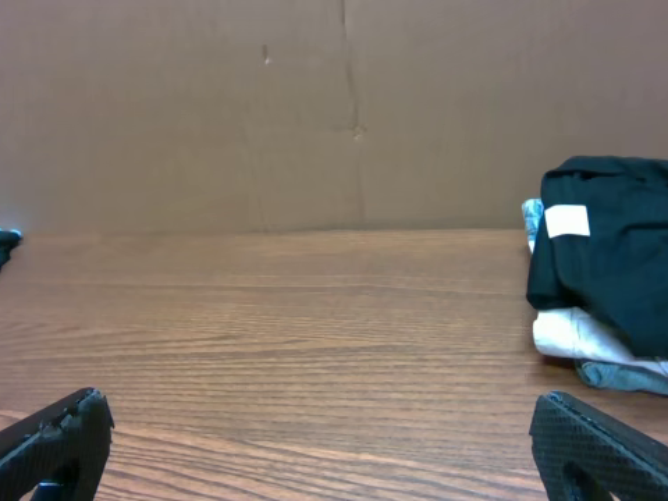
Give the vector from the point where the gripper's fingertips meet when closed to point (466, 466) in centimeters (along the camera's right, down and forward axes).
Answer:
(8.8, 10.5, 19.7)

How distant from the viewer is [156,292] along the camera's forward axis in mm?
540

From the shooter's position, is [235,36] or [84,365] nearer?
[84,365]

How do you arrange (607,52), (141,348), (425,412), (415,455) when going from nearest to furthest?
1. (415,455)
2. (425,412)
3. (141,348)
4. (607,52)

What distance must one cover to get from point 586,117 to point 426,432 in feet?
1.404

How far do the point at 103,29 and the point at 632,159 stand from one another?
24.85 inches

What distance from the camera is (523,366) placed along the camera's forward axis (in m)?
0.370

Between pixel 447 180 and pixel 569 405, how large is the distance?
1.784 feet

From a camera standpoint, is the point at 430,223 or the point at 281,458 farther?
the point at 430,223

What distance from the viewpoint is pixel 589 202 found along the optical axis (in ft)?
1.266

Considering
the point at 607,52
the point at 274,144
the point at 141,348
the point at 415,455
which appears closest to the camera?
the point at 415,455

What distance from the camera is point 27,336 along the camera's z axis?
0.479 m

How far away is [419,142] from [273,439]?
40.8cm

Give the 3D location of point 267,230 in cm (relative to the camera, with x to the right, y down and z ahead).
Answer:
(-10.1, -3.1, 68.5)

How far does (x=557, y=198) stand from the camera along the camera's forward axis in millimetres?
402

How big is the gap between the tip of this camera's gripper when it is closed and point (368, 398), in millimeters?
272

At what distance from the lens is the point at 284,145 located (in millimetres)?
612

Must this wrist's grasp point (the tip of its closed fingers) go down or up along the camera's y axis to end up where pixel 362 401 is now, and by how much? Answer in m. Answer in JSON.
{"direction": "down", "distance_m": 0.083}

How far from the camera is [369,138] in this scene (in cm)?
59.0

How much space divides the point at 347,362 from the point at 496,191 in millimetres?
337

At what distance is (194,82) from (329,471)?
1.636 feet

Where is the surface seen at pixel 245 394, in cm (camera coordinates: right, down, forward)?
(-7.3, 11.9, 37.0)

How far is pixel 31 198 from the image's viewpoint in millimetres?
730

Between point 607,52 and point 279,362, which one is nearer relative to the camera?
point 279,362

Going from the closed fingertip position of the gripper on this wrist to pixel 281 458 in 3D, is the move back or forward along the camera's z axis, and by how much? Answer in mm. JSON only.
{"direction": "forward", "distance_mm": 215}

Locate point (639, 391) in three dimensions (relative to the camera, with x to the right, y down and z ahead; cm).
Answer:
(22.4, 10.3, 33.5)

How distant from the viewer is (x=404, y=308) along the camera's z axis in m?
0.463
